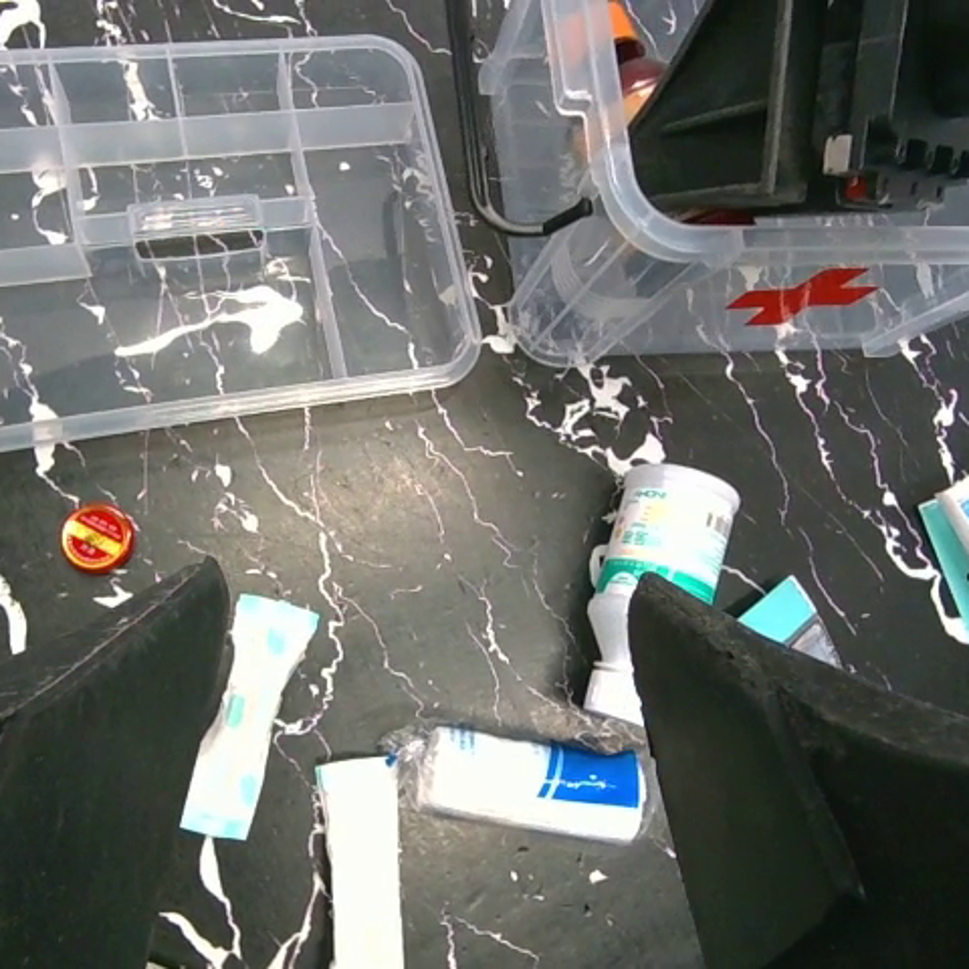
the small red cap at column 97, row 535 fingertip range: 18.8 cm
